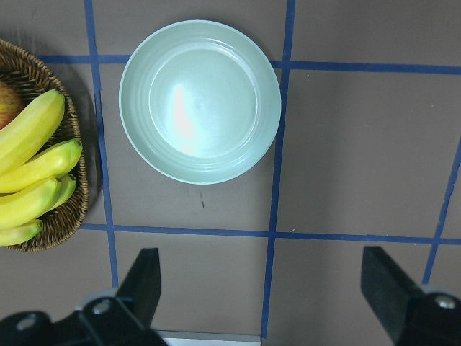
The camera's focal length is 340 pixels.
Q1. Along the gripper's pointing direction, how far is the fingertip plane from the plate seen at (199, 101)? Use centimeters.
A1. 28.3

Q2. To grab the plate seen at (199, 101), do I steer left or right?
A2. left

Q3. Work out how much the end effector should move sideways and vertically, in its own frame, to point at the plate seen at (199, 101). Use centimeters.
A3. 6.3 to the left / 7.1 up

